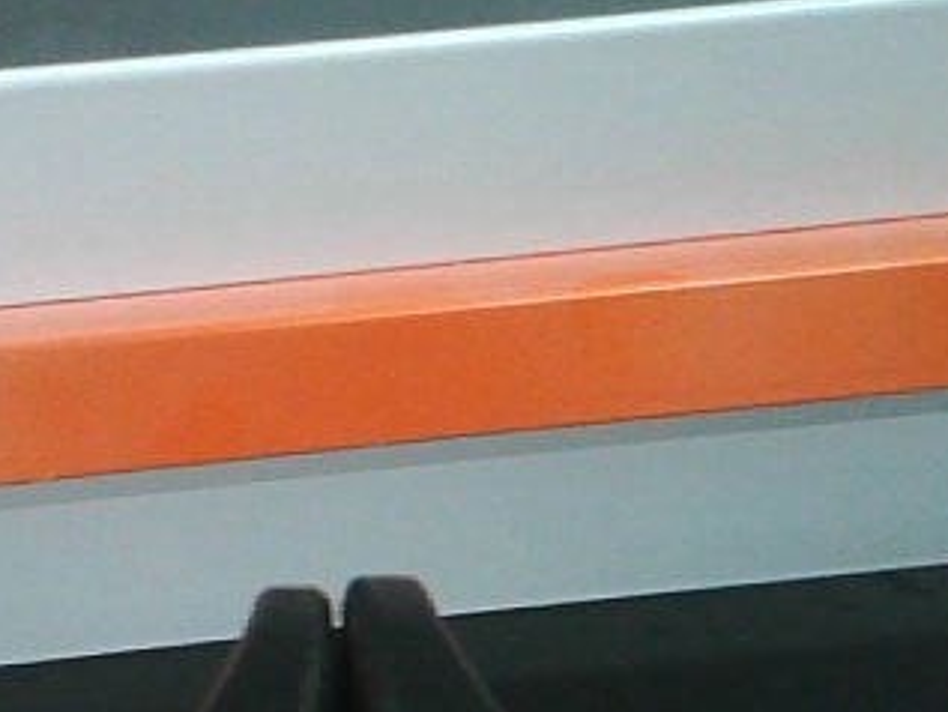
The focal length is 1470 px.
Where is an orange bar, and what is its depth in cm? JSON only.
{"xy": [372, 360], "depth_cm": 21.9}
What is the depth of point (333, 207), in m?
0.234
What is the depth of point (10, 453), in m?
0.219
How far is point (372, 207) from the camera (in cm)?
23.4
